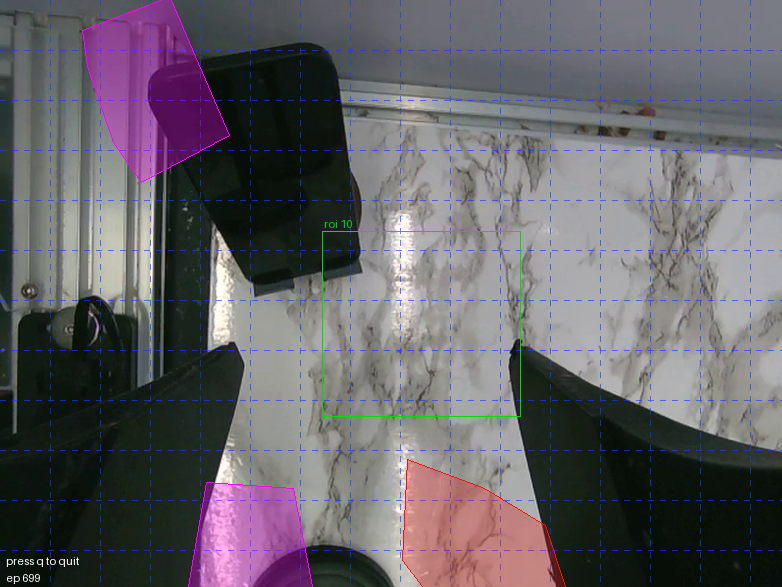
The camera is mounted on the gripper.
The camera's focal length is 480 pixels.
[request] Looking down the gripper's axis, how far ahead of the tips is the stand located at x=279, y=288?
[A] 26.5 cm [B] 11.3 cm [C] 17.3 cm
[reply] [B] 11.3 cm
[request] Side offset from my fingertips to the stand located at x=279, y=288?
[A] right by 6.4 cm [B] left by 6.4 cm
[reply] [B] left by 6.4 cm
